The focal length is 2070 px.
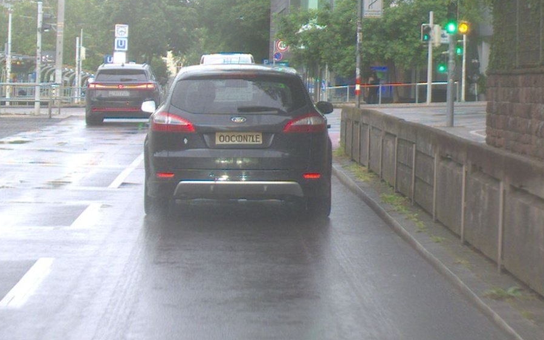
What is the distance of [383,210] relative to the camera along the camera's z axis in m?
22.3

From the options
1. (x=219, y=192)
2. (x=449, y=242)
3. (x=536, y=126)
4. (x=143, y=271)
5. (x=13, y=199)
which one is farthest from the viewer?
(x=536, y=126)

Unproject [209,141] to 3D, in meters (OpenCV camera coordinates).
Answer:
(-0.57, -0.25, 18.77)

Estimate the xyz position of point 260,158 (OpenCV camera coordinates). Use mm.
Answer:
(-106, -108, 18748)

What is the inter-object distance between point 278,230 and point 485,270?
15.3ft

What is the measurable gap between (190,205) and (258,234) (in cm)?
68

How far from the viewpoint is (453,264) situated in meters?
15.4

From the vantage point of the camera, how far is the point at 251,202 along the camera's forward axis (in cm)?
1885

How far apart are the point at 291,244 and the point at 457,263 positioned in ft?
11.3

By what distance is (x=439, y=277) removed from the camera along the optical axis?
1522 centimetres

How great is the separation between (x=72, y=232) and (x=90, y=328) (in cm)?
693

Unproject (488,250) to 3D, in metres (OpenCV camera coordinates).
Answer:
(1.62, 0.59, 15.59)

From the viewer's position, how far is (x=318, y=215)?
1894cm

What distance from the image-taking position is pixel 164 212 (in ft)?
62.1

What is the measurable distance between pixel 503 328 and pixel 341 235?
6.73m

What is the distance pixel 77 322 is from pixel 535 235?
2.98m

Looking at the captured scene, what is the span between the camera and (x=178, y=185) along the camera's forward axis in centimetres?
1895

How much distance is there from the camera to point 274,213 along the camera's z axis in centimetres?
1907

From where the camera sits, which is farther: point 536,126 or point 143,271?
point 536,126

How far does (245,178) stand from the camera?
18820mm

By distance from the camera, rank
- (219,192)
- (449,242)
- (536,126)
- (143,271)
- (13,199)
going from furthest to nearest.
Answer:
(536,126) > (13,199) > (219,192) > (449,242) > (143,271)

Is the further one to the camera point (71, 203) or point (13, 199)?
point (13, 199)

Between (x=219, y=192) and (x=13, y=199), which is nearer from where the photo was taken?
(x=219, y=192)
